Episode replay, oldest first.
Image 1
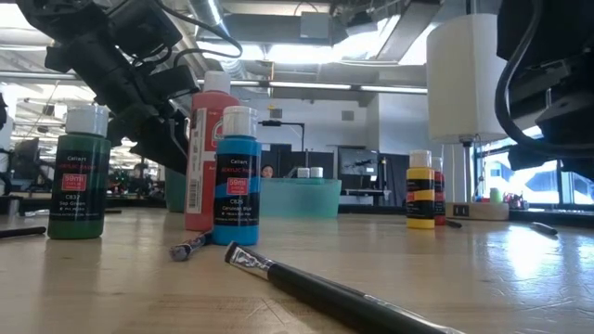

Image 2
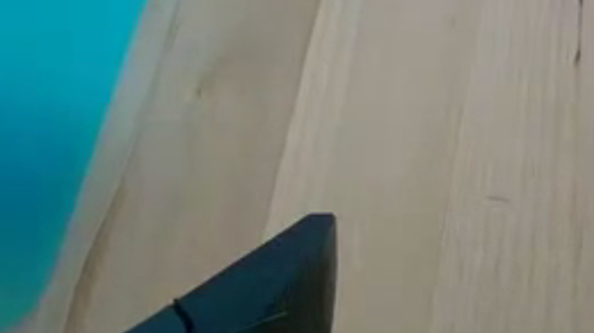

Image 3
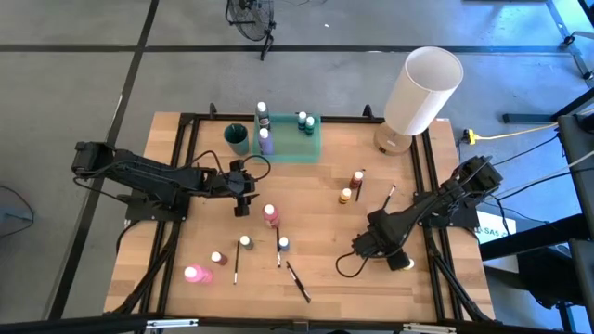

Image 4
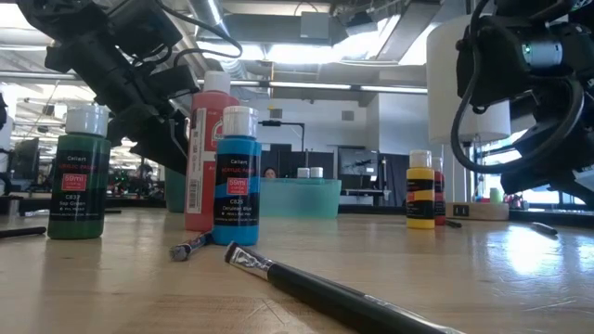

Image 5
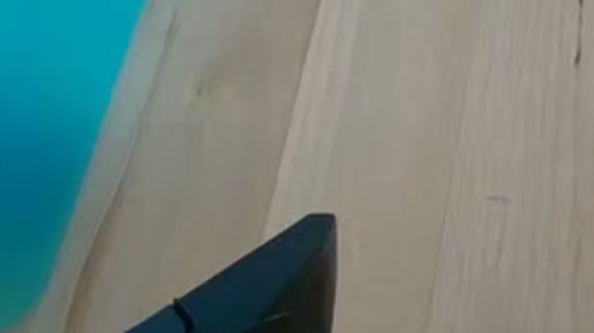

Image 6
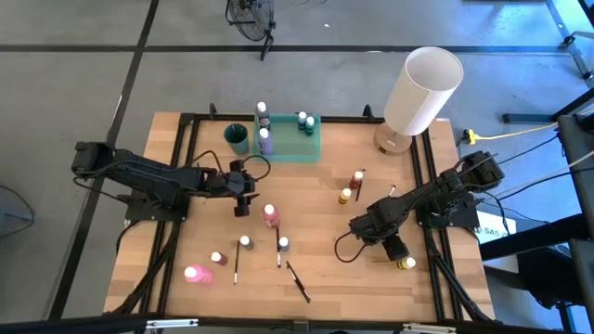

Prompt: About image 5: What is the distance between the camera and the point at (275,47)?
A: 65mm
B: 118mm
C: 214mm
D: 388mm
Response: C

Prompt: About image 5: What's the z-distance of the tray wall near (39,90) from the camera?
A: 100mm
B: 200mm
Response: B

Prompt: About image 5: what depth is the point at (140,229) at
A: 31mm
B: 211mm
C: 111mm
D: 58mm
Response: B

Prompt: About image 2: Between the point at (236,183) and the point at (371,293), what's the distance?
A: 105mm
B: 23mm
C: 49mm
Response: C

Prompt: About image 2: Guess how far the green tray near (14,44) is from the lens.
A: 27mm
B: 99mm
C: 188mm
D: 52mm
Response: C

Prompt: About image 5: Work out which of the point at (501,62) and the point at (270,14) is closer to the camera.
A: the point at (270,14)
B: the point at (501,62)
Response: B

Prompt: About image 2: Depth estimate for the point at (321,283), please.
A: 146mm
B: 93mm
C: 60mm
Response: B

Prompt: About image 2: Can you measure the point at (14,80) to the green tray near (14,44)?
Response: 9mm

